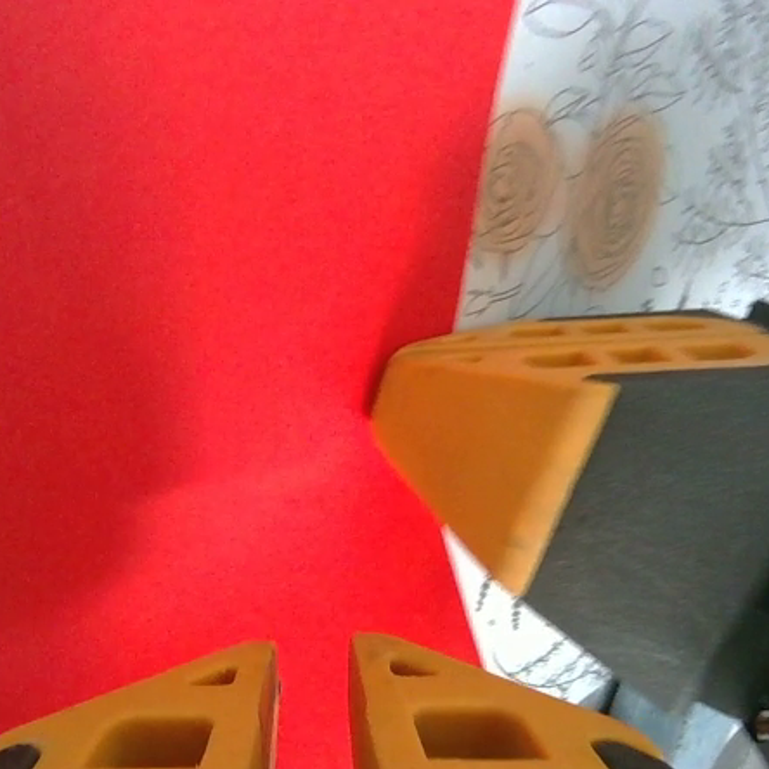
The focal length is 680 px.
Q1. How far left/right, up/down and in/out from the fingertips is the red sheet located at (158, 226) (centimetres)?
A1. 2 centimeters to the left, then 6 centimeters up, then 2 centimeters forward.

